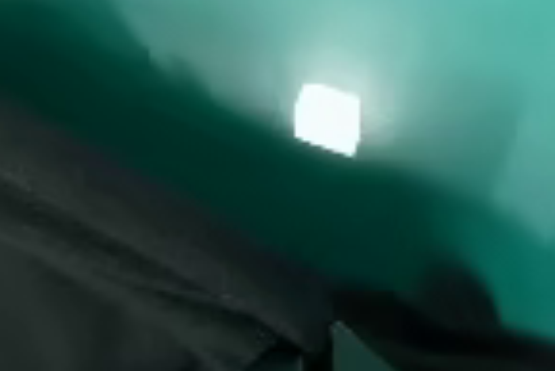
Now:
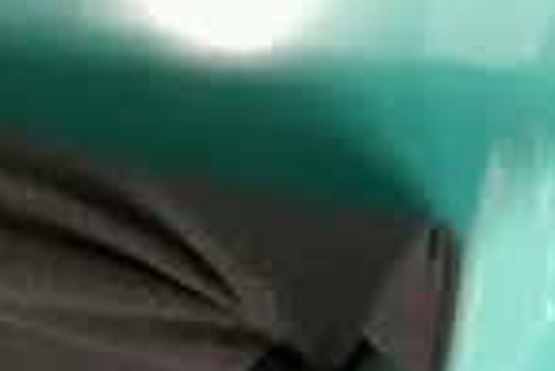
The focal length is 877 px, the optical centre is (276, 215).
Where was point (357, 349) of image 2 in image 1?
on the gripper
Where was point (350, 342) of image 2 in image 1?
on the gripper
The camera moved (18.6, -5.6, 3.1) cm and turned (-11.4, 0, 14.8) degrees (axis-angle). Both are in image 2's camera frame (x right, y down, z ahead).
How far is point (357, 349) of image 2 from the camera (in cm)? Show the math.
In image 1: it moves with the camera, so can't triangulate
Depth by eye ≈ 14.8 cm
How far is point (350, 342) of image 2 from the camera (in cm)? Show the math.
In image 1: it moves with the camera, so can't triangulate
Depth by eye ≈ 15.3 cm
